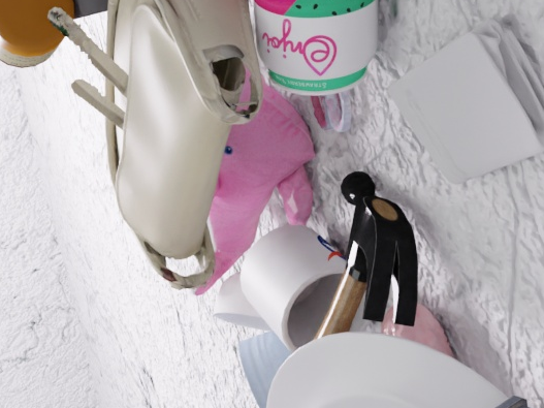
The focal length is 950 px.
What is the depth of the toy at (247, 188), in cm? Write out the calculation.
Endpoints: (265, 83), (220, 277)
True size: about 19.0 cm
Size in the image = sqrt((265 - 220)^2 + (277 - 83)^2) = 199 px
Depth = focal length * true size / size in the image = 950 * 19.0 / 199 = 90.7 cm
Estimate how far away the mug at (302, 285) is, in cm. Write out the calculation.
Endpoints: (250, 248), (323, 321)
True size: about 9.4 cm
Size in the image = sqrt((323 - 250)^2 + (321 - 248)^2) = 103 px
Depth = focal length * true size / size in the image = 950 * 9.4 / 103 = 86.7 cm
